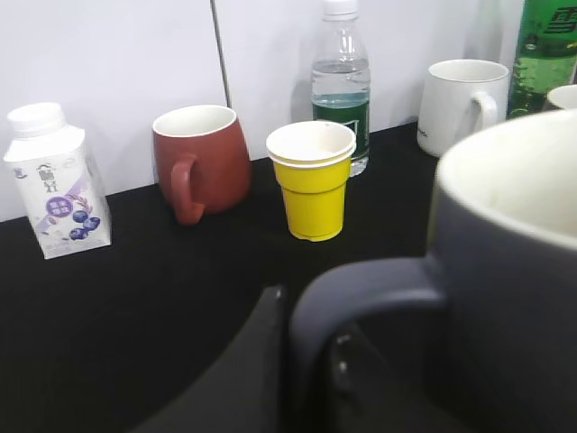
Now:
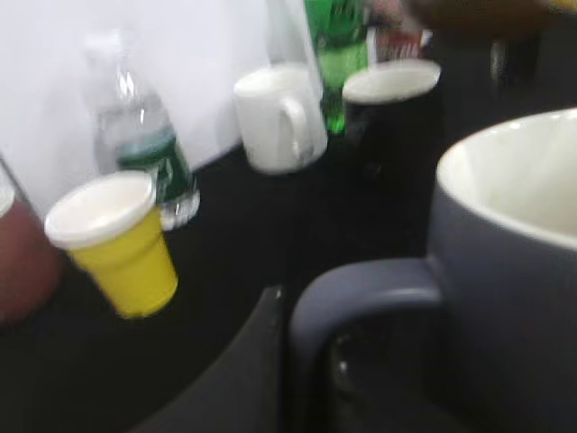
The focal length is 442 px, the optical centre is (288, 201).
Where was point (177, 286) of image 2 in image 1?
[341, 228]
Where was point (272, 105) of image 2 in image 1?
[464, 93]
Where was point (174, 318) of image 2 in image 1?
[336, 251]
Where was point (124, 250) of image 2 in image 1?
[318, 183]
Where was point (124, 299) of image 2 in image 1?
[300, 222]
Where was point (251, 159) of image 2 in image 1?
[421, 137]
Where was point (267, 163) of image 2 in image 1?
[438, 145]
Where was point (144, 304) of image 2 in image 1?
[314, 232]
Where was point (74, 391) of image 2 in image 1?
[252, 278]
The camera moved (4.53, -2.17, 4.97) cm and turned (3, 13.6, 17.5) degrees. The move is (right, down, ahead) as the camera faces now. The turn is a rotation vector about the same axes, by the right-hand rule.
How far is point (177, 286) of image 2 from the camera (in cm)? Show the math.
Same point in image 1: (341, 228)
Lens distortion: small
Corrected for the turn = (341, 228) rotated by (-3, -13.6, -17.5) degrees = (246, 250)
Disparity in x = 246 − 177 = 69 px
Pixels from centre = 246 − 288 = -42 px
Depth = (focal length × move right − pixels from centre × move ahead) / disparity = (442 × 4.53 − (-42) × 4.97) / 69 = (2002.26 − (-208.74)) / 69 = 2211 / 69 = 32.0 cm
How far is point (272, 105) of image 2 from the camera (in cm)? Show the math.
Same point in image 1: (464, 93)
Lens distortion: small
Corrected for the turn = (464, 93) rotated by (-3, -13.6, -17.5) degrees = (317, 93)
Disparity in x = 317 − 272 = 45 px
Pixels from centre = 317 − 288 = 29 px
Depth = (focal length × move right − pixels from centre × move ahead) / disparity = (442 × 4.53 − 29 × 4.97) / 45 = (2002.26 − 144.13) / 45 = 1858.13 / 45 = 41.3 cm
